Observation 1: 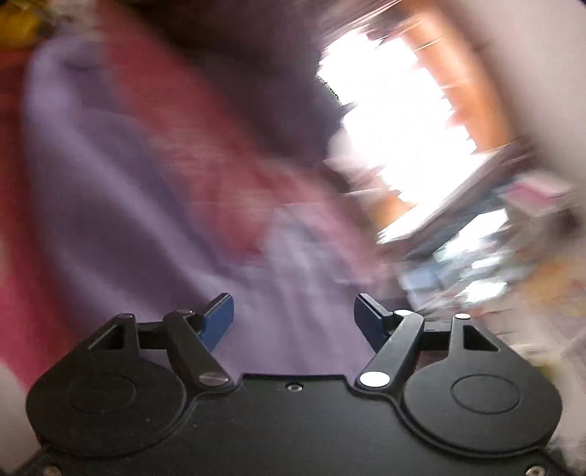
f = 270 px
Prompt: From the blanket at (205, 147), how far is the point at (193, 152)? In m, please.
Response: 0.04 m

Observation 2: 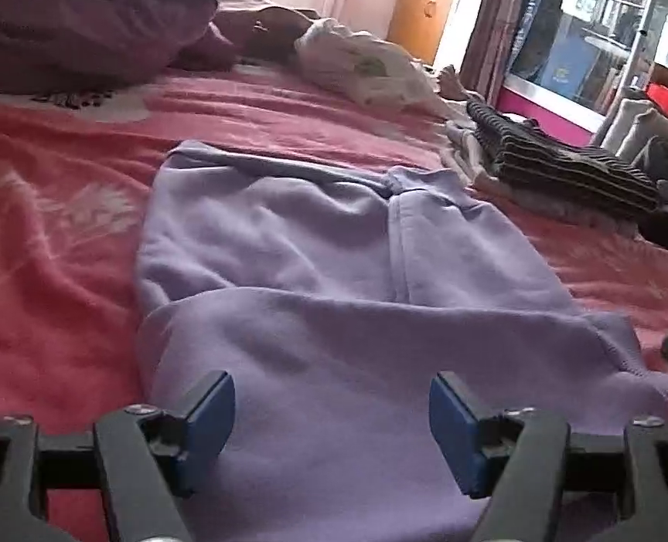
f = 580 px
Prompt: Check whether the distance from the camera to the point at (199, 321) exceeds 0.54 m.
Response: no

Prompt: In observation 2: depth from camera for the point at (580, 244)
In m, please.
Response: 0.54 m

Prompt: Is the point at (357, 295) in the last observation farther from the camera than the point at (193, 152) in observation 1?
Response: yes

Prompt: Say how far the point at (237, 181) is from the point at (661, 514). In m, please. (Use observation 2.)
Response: 0.38 m

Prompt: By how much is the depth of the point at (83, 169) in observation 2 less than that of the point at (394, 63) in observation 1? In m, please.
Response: 2.44 m

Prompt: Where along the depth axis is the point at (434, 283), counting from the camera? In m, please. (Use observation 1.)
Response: 2.04 m

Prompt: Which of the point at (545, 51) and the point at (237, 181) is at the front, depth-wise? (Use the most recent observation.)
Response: the point at (237, 181)

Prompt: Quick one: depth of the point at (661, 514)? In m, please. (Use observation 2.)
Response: 0.06 m

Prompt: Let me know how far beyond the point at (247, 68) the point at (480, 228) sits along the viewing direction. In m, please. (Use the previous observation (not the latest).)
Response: 1.48 m

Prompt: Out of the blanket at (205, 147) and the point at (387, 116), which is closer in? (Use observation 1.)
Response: the blanket at (205, 147)

